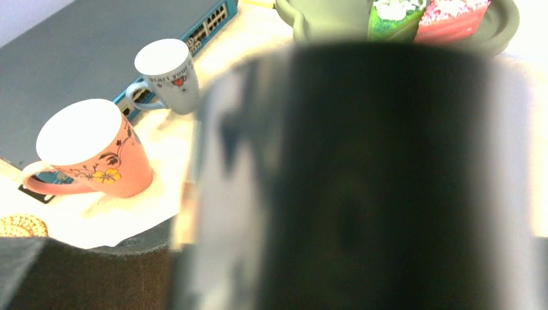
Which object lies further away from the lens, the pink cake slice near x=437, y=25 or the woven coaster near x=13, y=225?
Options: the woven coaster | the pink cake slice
the woven coaster
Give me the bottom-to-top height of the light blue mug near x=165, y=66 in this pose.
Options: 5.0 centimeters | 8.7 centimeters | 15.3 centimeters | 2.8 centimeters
8.7 centimeters
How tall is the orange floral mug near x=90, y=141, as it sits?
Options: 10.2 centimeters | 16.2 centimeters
10.2 centimeters
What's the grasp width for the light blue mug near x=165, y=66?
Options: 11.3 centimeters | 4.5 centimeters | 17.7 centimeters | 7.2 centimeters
7.2 centimeters
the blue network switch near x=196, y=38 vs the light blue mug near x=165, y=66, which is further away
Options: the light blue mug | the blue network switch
the blue network switch
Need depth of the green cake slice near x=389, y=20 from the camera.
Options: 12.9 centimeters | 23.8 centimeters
23.8 centimeters
